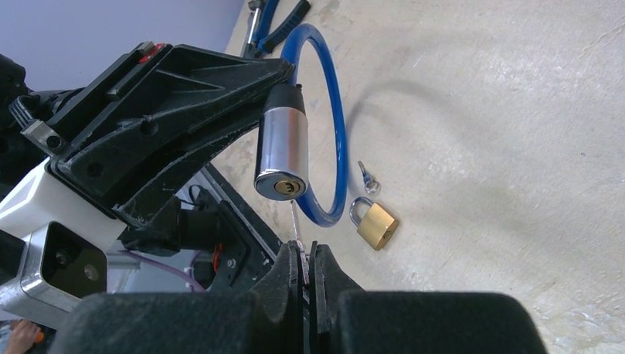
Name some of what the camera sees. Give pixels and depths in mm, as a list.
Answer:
- worktop (519, 143): 260 mm
- brass padlock (377, 224): 328 mm
- tiny ringed key (368, 179): 358 mm

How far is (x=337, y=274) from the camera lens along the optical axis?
0.095 m

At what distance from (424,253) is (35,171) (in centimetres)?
28.5

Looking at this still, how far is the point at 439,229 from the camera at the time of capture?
0.963ft

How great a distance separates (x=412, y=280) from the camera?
30.2 cm

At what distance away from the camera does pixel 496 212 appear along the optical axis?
0.862 ft

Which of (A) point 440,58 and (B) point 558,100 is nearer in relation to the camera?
(B) point 558,100

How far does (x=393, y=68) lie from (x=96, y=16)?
0.522 meters

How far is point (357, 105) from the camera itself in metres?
0.392

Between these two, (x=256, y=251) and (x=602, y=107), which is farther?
(x=256, y=251)

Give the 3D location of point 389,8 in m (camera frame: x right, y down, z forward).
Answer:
(0.089, -0.193, 0.383)

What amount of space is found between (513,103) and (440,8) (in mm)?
131

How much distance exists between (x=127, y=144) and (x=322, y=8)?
390mm

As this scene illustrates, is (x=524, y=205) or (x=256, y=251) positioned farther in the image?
(x=256, y=251)

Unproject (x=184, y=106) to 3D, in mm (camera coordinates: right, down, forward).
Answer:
(-67, -37, 176)

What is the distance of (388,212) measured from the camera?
1.084 ft

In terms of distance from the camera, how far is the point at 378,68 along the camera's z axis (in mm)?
379

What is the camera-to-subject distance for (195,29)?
0.658 m
